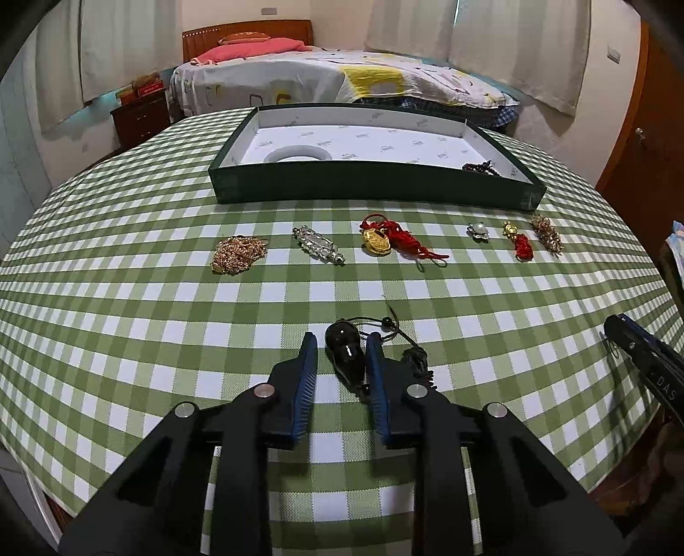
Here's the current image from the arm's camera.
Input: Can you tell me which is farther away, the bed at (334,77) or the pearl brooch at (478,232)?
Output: The bed
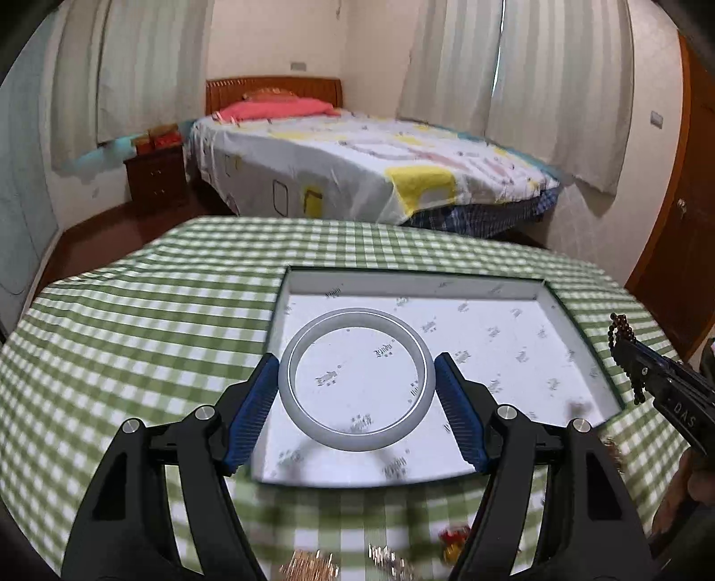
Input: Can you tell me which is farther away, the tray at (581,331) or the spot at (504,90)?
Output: The spot at (504,90)
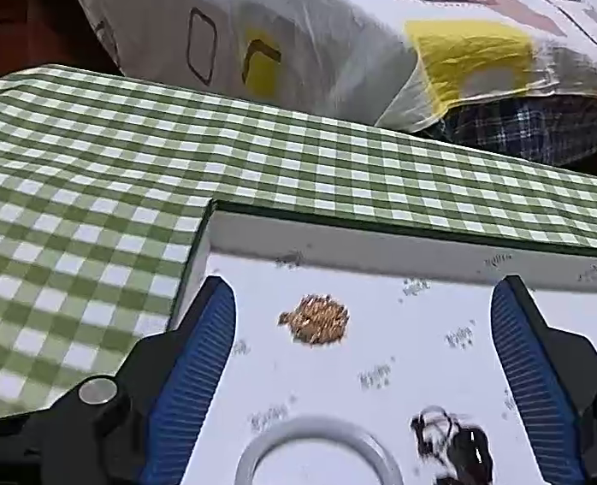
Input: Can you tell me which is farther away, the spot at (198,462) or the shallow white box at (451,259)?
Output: The shallow white box at (451,259)
